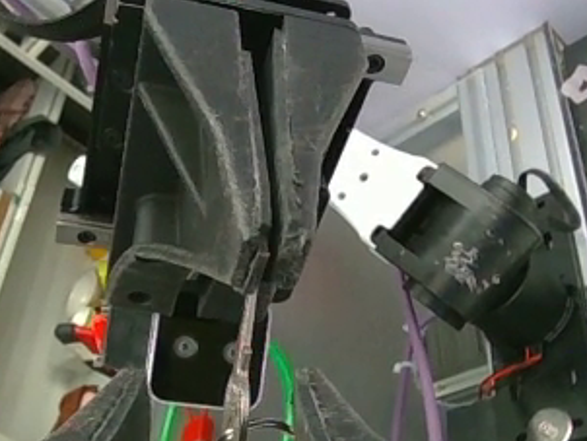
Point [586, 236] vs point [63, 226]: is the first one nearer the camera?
no
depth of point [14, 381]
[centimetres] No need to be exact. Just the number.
224
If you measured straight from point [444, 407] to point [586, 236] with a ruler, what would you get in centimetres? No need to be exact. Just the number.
16
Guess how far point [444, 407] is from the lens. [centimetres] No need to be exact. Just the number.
56
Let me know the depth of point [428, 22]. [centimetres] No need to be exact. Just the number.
71
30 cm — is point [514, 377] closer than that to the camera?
no
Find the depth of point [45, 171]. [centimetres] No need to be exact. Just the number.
259
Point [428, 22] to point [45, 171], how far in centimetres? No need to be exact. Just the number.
212
